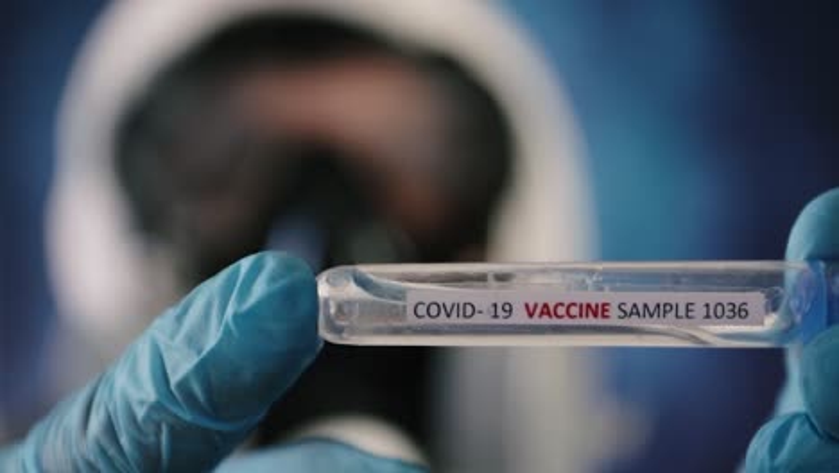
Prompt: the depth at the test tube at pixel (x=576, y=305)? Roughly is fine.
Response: Its depth is about 213 millimetres.

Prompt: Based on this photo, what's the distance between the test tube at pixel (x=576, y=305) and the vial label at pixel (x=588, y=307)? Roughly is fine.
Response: Roughly 2 millimetres in a straight line.

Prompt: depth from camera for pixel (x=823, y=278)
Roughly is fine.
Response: 216 millimetres or so.

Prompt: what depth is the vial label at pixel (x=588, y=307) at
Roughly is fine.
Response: The camera is 213 millimetres from the vial label at pixel (x=588, y=307).

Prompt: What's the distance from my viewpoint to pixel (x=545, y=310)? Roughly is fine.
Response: Estimated at 213 millimetres.

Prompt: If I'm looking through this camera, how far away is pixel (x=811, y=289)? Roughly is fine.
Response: It's about 215 millimetres away.

